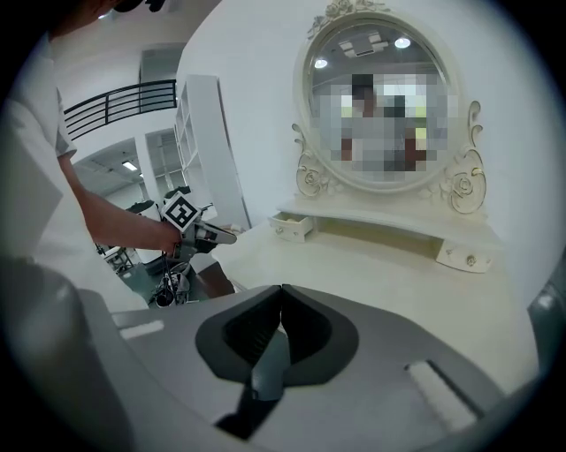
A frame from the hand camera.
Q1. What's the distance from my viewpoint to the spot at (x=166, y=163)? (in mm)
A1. 3219

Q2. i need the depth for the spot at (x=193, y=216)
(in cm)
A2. 26.7

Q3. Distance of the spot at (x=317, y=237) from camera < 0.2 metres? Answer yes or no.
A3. no

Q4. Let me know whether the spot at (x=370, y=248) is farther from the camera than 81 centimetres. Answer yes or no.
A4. no

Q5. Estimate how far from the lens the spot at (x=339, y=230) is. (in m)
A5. 0.505

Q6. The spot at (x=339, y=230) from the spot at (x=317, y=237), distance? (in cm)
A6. 9.5

